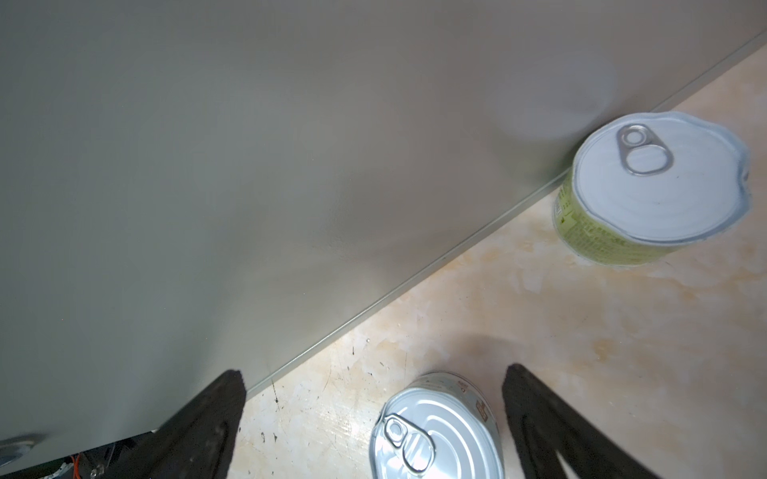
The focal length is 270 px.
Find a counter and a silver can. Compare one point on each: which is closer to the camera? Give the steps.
Counter: at (463, 311), depth ~ 22.1 cm
Silver can: at (436, 431), depth ~ 15.4 cm
Compare the depths: 15.4 < 22.1
Answer: silver can
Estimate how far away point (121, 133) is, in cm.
7.2
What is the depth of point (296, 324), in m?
0.21
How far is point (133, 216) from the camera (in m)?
0.09
